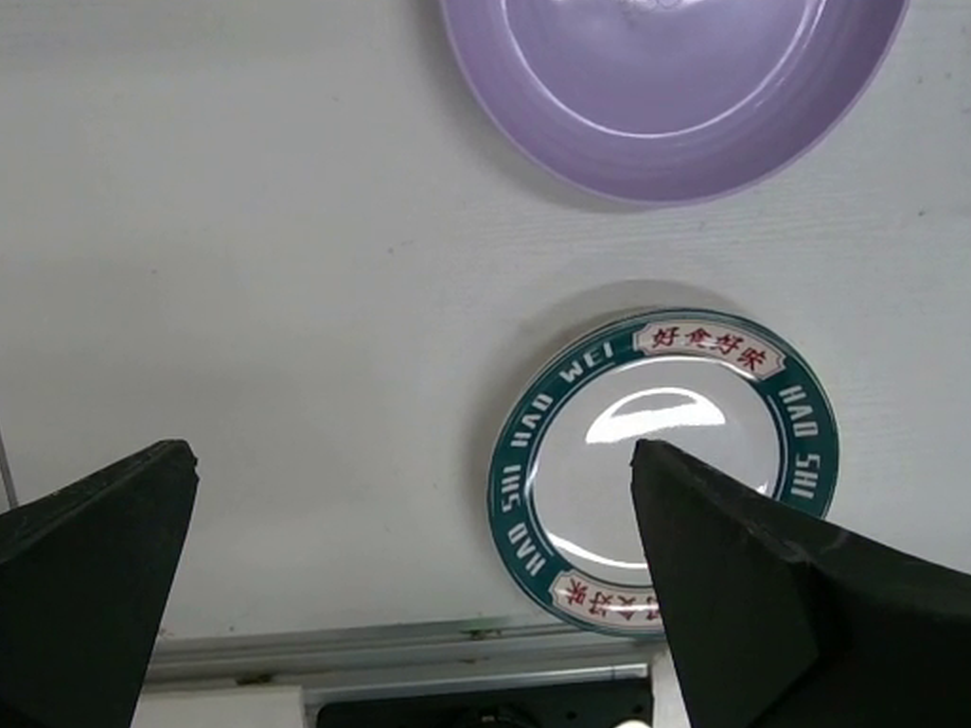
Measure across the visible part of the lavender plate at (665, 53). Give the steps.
Actual size ≈ 17.9 cm
Edge pixels: (459, 57), (882, 57)
Apparent size = 882 − 459 = 423 px
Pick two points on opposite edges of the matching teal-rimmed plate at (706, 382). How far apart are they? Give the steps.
Actual size ≈ 17.7 cm
Edge pixels: (505, 566), (800, 357)
Apparent size = √((800 − 505)² + (566 − 357)²) = 362 px
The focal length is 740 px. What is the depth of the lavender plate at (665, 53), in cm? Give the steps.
Distance = focal length × actual size / apparent size = 740 × 17.9 / 423 = 31.3 cm
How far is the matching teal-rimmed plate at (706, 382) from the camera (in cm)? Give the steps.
Distance = focal length × actual size / apparent size = 740 × 17.7 / 362 = 36.2 cm
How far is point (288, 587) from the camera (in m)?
0.401
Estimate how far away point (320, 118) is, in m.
0.325
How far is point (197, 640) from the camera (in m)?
0.408
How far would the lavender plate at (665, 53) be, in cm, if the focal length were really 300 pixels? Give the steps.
Distance = focal length × actual size / apparent size = 300 × 17.9 / 423 = 12.7 cm
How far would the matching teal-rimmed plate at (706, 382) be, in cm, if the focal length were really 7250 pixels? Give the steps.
Distance = focal length × actual size / apparent size = 7250 × 17.7 / 362 = 354.5 cm
